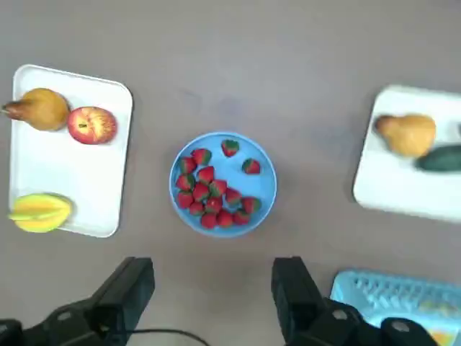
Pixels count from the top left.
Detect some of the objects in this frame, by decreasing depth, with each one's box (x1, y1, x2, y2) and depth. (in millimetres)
1. white tray: [9, 65, 133, 237]; 546 mm
2. blue bowl: [169, 132, 277, 238]; 530 mm
3. white tray: [353, 86, 461, 223]; 524 mm
4. red strawberry: [200, 213, 217, 229]; 524 mm
5. red strawberry: [233, 209, 250, 225]; 521 mm
6. red strawberry: [189, 202, 204, 216]; 520 mm
7. red strawberry: [217, 209, 233, 228]; 519 mm
8. red strawberry: [177, 191, 194, 209]; 516 mm
9. red strawberry: [241, 197, 261, 214]; 515 mm
10. red strawberry: [205, 197, 223, 213]; 514 mm
11. red strawberry: [225, 187, 241, 206]; 512 mm
12. red strawberry: [192, 182, 210, 202]; 511 mm
13. red strawberry: [221, 140, 239, 157]; 510 mm
14. red strawberry: [176, 174, 195, 190]; 509 mm
15. red strawberry: [242, 159, 261, 174]; 508 mm
16. red strawberry: [197, 167, 214, 185]; 504 mm
17. red strawberry: [210, 179, 227, 197]; 504 mm
18. red strawberry: [192, 148, 212, 166]; 500 mm
19. red strawberry: [179, 157, 197, 174]; 498 mm
20. red apple: [68, 107, 117, 144]; 469 mm

